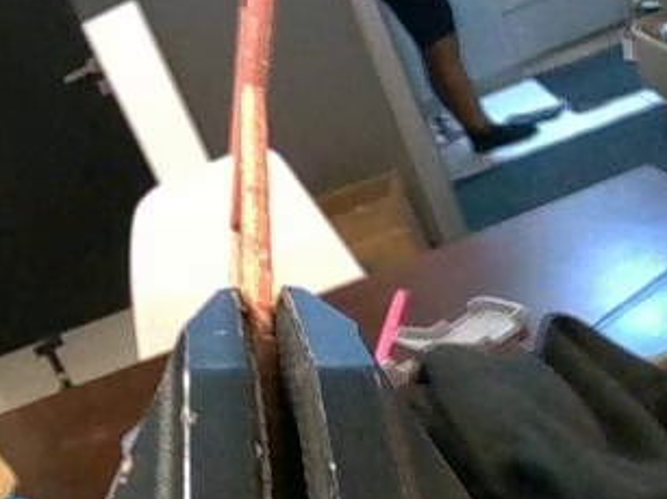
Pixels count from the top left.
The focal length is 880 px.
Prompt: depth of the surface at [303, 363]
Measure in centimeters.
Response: 8.8 cm

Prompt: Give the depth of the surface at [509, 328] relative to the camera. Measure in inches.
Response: 22.3 in

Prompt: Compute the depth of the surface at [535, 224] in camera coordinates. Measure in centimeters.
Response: 70.2 cm

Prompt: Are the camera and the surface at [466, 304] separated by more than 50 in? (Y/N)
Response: N

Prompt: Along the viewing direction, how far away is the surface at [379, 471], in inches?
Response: 3.0 in

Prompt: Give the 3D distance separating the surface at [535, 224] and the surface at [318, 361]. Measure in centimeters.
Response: 63.6 cm

